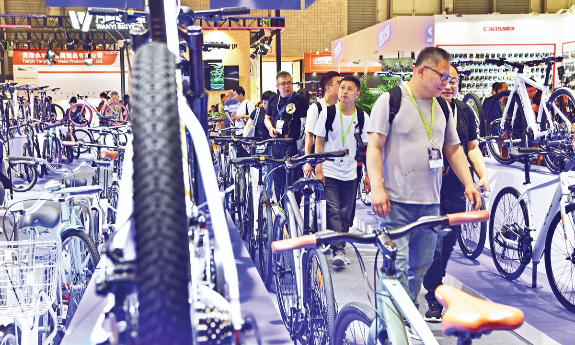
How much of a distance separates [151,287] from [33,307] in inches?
67.3

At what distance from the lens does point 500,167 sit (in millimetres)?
5312

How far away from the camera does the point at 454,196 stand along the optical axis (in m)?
3.69

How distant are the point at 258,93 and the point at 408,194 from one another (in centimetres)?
1954

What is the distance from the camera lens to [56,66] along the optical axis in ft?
75.2

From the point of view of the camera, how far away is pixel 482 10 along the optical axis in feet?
82.9

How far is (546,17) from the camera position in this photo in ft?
30.8

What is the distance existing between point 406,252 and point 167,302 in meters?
2.01

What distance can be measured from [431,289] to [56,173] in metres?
9.76

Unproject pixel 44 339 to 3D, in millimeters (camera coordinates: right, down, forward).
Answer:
(-1350, 926, 2869)

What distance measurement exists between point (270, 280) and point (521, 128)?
350 cm

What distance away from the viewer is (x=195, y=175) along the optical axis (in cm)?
170

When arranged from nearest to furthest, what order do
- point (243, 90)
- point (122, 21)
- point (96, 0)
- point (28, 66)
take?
point (122, 21) → point (96, 0) → point (243, 90) → point (28, 66)

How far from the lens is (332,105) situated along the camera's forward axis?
14.9ft

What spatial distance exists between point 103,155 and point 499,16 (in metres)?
7.88

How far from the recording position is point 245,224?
5.20 metres

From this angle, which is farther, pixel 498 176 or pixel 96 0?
pixel 96 0

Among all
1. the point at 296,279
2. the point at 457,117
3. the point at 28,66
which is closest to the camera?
the point at 296,279

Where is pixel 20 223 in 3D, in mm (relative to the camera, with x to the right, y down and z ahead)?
(-1787, 338, 3451)

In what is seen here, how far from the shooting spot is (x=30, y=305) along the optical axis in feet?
7.30

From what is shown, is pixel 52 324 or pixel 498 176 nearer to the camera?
pixel 52 324

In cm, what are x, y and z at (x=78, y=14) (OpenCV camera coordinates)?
(-599, -453, 1477)

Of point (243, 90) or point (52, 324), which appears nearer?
point (52, 324)
